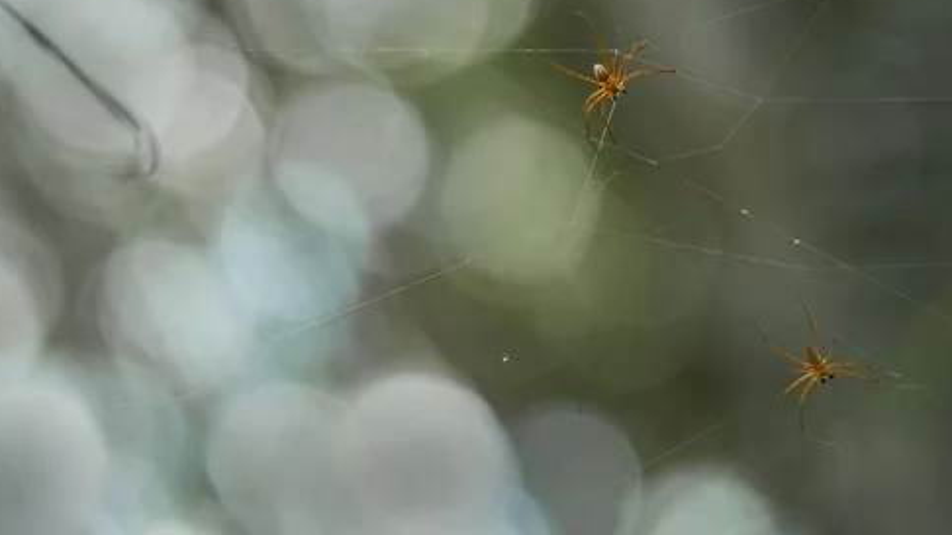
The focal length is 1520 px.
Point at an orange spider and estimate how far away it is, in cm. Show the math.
Pixel: (815, 365)
Opposite edges: (755, 328), (880, 381)
Size in the image = √((880 - 755)² + (381 - 328)²) = 136 px
Actual size ≈ 1.7 cm
Distance = focal length × actual size / size in the image = 1520 × 1.7 / 136 = 19.0 cm
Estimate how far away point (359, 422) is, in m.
0.193
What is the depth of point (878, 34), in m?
0.187
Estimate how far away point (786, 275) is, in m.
0.192
